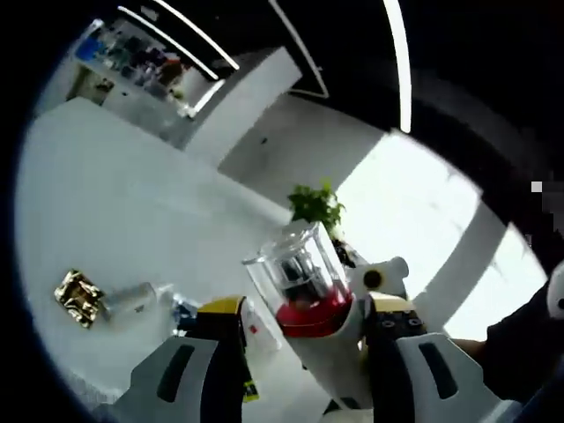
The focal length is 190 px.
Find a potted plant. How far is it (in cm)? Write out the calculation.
Pixel: (315, 204)
Endpoints: (291, 192), (340, 215)
Span in pixels = √((340 − 291)² + (215 − 192)²) = 54 px
Real span ≈ 30.5 cm
Distance from the camera = focal length × real span ÷ span in pixels = 190 × 30.5 ÷ 54 = 107.3 cm
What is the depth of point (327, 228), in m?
1.010
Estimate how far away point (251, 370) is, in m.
0.198
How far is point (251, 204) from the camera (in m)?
1.029
